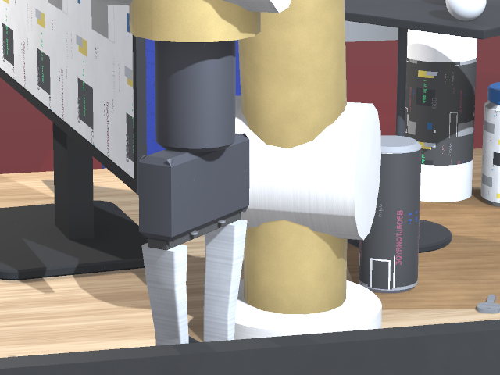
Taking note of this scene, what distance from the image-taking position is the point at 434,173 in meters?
1.939

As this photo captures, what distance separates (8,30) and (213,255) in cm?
72.3

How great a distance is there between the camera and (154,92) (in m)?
3.020

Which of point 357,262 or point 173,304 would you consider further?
point 357,262

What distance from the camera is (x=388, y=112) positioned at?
531.6 centimetres

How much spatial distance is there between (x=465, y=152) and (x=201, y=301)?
1.464 feet

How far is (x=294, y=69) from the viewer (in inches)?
55.37

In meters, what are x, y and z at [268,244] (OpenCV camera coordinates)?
(0.015, 0.045, 1.466)

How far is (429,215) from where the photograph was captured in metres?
1.896

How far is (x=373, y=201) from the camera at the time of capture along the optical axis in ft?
4.924

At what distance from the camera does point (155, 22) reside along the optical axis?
45.16 inches

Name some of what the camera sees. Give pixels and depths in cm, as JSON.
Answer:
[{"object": "key", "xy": [489, 305], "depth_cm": 159.7}]

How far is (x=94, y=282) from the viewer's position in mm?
1669

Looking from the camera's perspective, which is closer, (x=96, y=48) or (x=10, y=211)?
(x=96, y=48)

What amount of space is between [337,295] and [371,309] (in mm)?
29

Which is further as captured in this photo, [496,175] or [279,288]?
[496,175]

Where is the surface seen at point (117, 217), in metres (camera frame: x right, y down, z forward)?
(-0.133, 0.030, 1.845)

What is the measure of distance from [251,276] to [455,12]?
1.093ft
